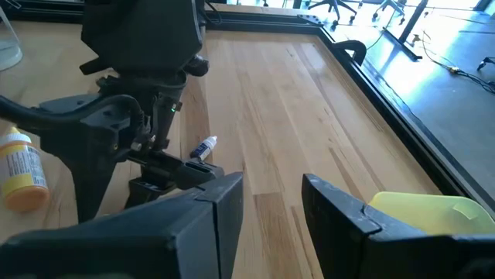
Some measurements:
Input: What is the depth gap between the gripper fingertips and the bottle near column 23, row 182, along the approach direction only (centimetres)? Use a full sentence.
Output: Along the tool axis, the bottle near column 23, row 182 sits beyond the tool tip by 12.6cm.
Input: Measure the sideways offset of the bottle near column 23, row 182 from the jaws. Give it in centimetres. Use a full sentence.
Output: Measured sideways from the fingers, the position of the bottle near column 23, row 182 is 24.5cm to the left.
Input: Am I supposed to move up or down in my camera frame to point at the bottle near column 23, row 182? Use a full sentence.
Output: To line up on the bottle near column 23, row 182, the camera view shows the gripper should go down.
